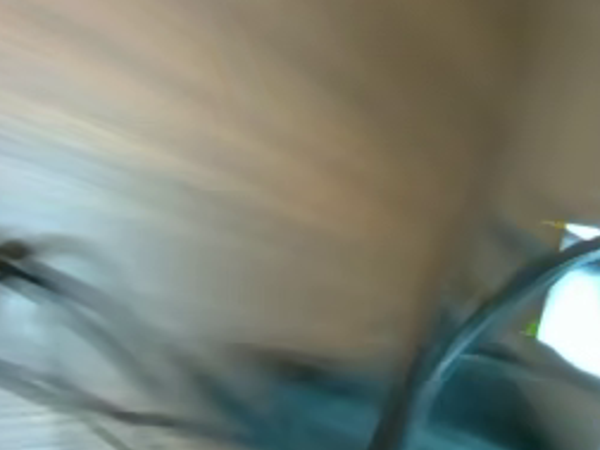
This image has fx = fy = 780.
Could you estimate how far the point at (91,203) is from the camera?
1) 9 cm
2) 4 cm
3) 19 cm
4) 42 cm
4)

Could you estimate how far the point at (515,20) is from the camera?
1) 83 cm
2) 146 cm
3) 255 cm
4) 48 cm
1)

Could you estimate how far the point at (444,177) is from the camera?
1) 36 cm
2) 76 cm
2)

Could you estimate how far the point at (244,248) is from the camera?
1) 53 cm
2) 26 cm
1)

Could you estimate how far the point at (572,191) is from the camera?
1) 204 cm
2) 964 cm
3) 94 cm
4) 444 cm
3)

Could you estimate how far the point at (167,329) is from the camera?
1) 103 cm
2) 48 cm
2)

